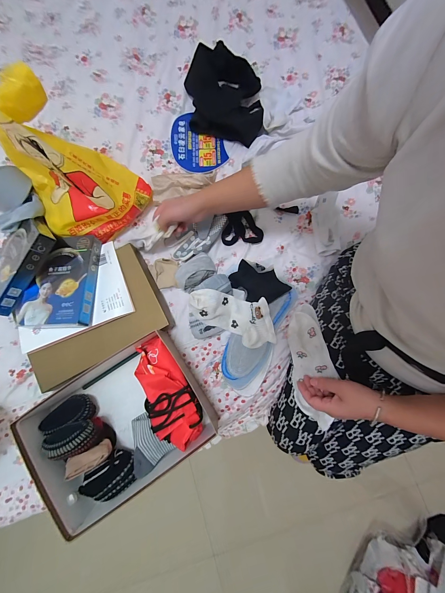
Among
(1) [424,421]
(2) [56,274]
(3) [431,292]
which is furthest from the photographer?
(2) [56,274]

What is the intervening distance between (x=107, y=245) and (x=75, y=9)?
2.623 feet

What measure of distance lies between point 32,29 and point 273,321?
1102mm

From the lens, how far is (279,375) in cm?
51.8

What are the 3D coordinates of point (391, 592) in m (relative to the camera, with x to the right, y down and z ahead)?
(0.531, 0.928, 0.751)

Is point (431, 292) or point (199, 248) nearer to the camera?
point (431, 292)

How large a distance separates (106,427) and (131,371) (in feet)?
0.390

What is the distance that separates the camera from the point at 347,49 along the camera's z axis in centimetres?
64.8

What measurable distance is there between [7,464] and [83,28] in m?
1.144

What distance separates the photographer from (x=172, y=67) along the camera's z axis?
0.655 metres

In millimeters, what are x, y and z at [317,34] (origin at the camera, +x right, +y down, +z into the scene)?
(261, -723, 659)

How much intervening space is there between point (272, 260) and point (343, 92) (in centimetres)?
32.7

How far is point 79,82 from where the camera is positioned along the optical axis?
63.1 cm

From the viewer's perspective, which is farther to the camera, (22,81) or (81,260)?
(81,260)

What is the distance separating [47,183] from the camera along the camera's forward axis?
490mm

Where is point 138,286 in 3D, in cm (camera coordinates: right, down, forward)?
(-18.2, -2.2, 52.2)

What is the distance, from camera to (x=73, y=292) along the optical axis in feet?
1.536

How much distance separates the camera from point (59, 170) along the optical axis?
41.7 cm

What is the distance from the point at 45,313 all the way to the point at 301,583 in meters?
1.352

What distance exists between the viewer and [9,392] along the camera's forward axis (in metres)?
0.506

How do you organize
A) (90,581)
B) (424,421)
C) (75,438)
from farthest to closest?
(90,581), (75,438), (424,421)

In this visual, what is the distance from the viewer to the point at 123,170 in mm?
513

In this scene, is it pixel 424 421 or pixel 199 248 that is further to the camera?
pixel 199 248
